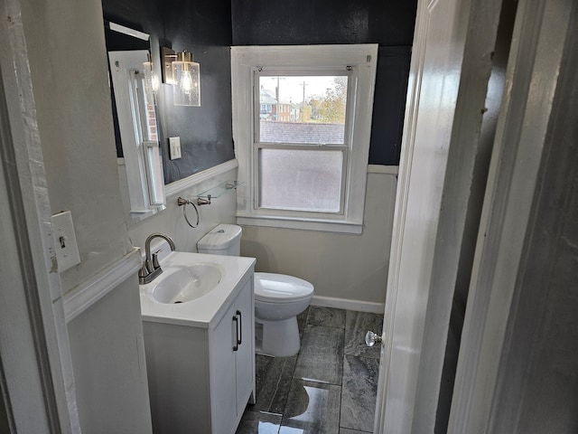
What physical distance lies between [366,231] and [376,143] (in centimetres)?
64

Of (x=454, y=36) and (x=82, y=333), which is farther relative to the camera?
(x=82, y=333)

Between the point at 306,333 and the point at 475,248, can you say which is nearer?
the point at 475,248

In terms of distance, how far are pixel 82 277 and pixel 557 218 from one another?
829mm

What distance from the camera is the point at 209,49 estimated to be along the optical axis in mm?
2289

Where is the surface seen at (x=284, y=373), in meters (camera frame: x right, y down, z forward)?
(-0.02, 0.94, 2.24)

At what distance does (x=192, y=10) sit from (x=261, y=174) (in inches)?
47.2

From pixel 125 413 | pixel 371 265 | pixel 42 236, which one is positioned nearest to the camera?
pixel 42 236

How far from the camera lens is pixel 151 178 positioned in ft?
5.54

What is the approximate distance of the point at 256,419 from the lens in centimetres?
191

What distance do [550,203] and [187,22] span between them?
2075mm

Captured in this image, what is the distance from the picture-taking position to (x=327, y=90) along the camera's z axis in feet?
8.51

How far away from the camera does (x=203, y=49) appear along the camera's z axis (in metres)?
2.21

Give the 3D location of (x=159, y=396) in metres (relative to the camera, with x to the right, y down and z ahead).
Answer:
(-0.49, 0.68, 1.42)

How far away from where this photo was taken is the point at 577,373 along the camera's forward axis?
0.39 m

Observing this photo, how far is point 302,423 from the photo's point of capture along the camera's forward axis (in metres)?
1.89

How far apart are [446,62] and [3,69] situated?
617 mm

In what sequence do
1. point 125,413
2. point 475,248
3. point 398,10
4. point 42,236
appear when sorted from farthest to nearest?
point 398,10 > point 125,413 > point 42,236 > point 475,248

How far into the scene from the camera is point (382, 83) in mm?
2471

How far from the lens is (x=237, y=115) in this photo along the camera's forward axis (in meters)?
2.73

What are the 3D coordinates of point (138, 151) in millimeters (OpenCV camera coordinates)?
(-645, -281, 1597)

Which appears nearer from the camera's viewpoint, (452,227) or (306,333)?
(452,227)

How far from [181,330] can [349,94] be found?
1928 mm
